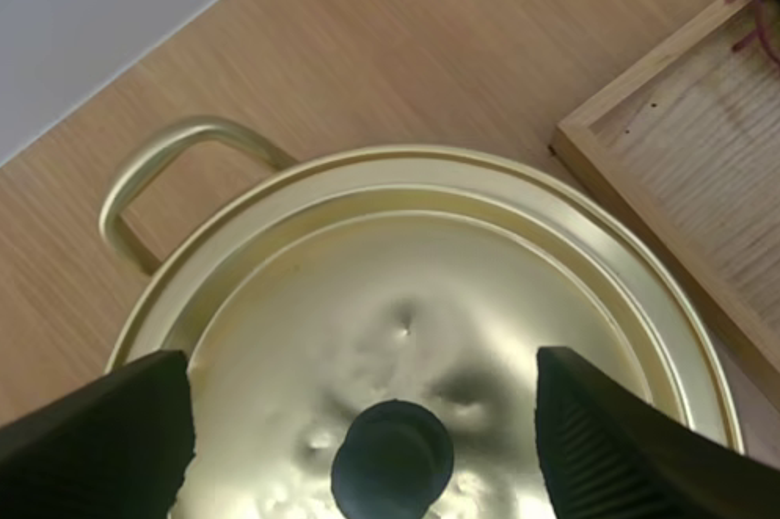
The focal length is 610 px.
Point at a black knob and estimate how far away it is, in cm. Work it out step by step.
Location: (393, 466)
Edges: (344, 443), (439, 493)
Apparent size = sqrt((439 - 344)**2 + (493 - 443)**2) = 107 px
Real size ~ 2.4 cm
Distance from the camera = focal length * real size / apparent size = 610 * 2.4 / 107 = 13.7 cm
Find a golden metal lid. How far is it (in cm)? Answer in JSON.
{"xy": [407, 273], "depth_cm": 17.4}
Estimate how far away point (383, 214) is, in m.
0.179
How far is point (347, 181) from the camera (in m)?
0.176
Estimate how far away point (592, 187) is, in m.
0.232
